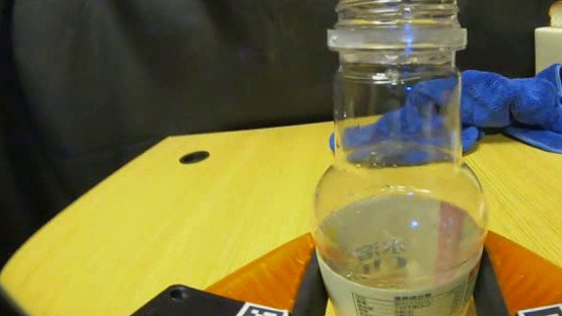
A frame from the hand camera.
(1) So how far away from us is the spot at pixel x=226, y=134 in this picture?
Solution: 64.0 cm
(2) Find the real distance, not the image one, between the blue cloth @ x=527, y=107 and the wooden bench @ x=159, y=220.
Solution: 46.0 cm
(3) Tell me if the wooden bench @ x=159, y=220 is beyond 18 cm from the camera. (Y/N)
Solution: Y
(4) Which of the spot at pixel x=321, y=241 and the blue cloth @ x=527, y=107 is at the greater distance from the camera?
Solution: The blue cloth @ x=527, y=107
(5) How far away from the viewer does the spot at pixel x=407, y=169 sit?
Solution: 8.6 cm
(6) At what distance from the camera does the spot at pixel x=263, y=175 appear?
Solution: 42.6 cm
